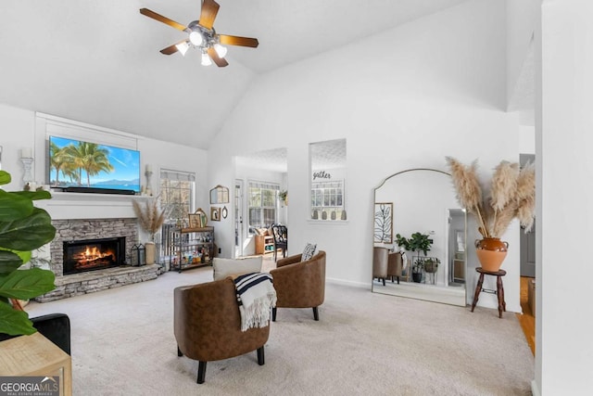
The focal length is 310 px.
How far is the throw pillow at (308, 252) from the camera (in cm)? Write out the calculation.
Endpoints: (310, 243), (303, 261)
True size ≈ 24.9 cm
Size in pixels = √((310 - 303)² + (261 - 243)²) = 19 px
Distance from the camera = focal length · true size / size in pixels = 310 · 24.9 / 19 = 406.3 cm
